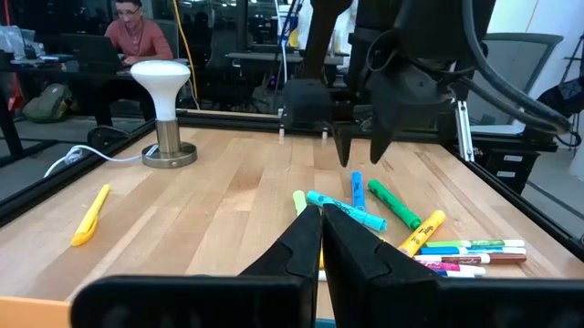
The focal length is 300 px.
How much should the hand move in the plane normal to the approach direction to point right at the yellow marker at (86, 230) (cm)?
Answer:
The sideways and vertical offset from the gripper's axis to the yellow marker at (86, 230) is 25.8 cm left and 13.5 cm down.
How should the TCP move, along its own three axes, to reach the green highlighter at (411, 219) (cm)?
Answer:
Move 15.1 cm right, 15.4 cm down and 26.7 cm forward.
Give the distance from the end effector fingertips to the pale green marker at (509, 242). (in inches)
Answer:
14.9 in.
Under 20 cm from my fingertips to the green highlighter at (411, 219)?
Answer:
No.
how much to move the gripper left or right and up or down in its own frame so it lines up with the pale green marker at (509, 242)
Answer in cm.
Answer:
The alignment correction needed for the pale green marker at (509, 242) in the gripper's own frame is 26.2 cm right and 16.2 cm down.
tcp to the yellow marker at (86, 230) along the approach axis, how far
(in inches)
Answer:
8.0 in along the approach axis.
